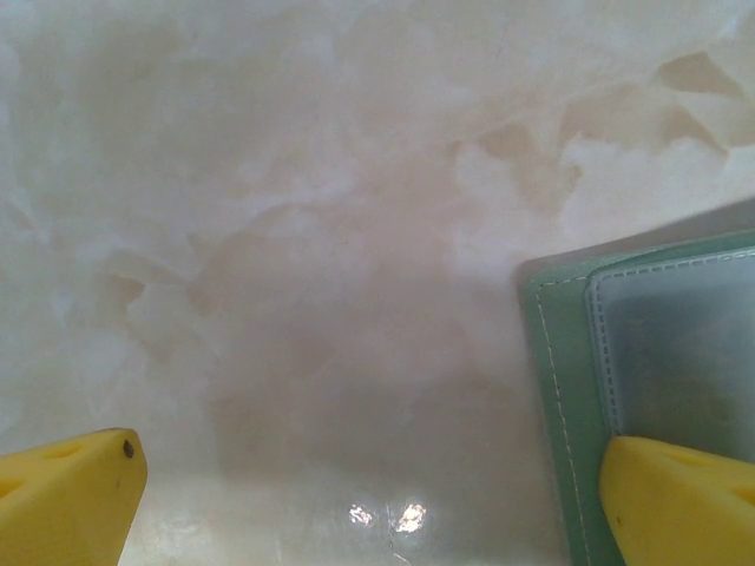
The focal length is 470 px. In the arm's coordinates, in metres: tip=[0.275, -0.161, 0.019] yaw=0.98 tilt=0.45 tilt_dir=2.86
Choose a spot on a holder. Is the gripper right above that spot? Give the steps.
Holder: at (662, 342)
Spot straight below the gripper: (380, 438)
Offset right in the picture ~ 0.056 m
Offset up in the picture ~ 0.024 m
Picture right, in the arm's axes = (cos(yaw), sin(yaw)) = (cos(0.98), sin(0.98)) = (0.557, 0.830)
Picture up, in the arm's axes = (-sin(yaw), cos(yaw)) = (-0.830, 0.557)
Move = offset right * picture right + offset up * picture up = 0.056 * (0.557, 0.830) + 0.024 * (-0.830, 0.557) = (0.011, 0.060) m
Goal = tip + move = (0.275, -0.161) + (0.011, 0.060) = (0.286, -0.101) m
Distance to move = sqrt(0.011**2 + 0.060**2) = 0.061 m
Lined up (within 0.02 m)? 0.061 >= 0.02, so no
